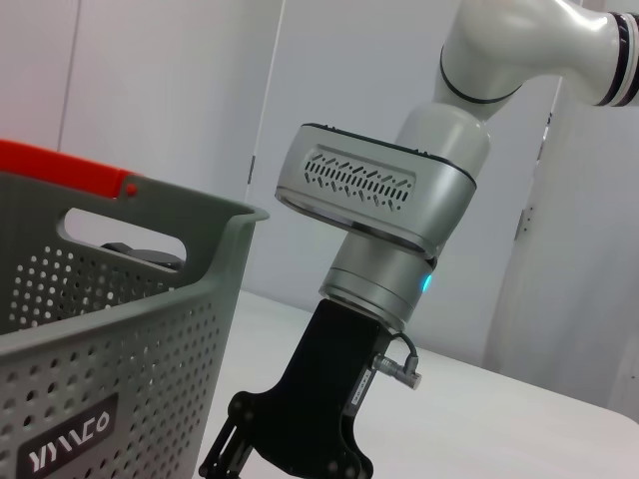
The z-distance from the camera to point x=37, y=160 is 463 millimeters.
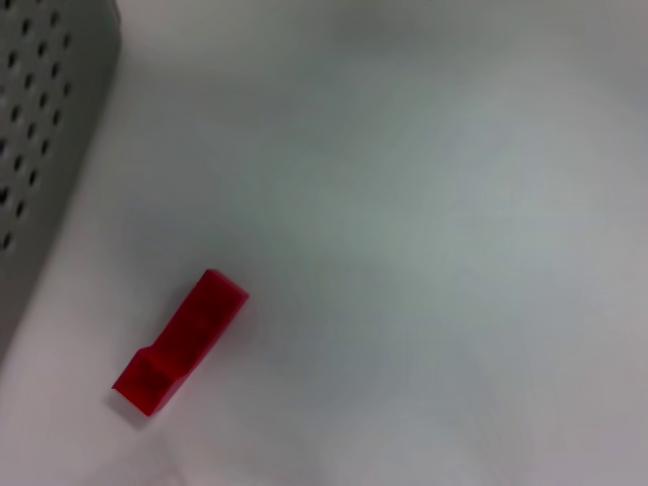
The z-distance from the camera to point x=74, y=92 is 196 millimeters.
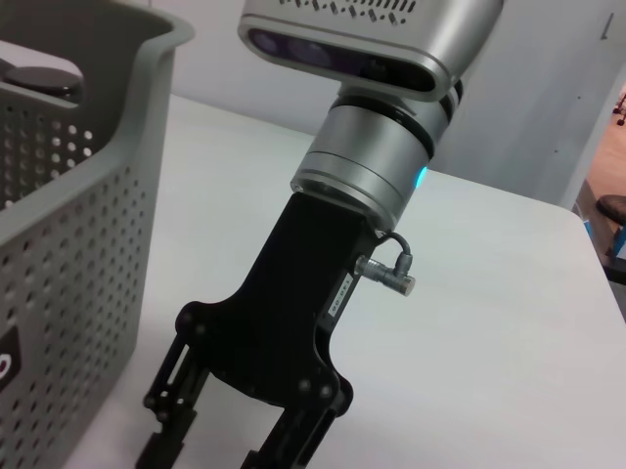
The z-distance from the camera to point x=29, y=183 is 358 millimeters.
